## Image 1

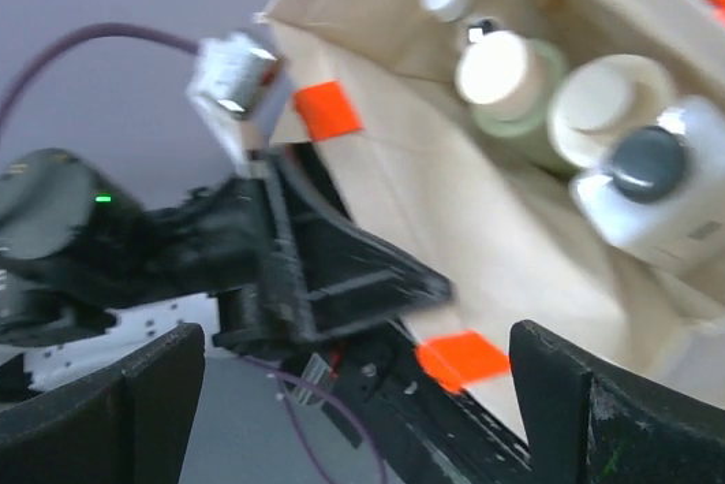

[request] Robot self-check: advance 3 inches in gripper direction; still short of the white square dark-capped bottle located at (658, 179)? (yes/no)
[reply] yes
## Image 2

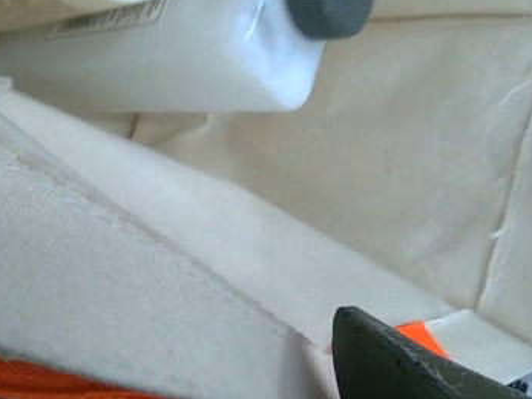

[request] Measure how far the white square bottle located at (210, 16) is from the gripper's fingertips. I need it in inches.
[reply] 3.8 inches
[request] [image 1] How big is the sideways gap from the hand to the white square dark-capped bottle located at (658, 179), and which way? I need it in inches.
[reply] right by 5.5 inches
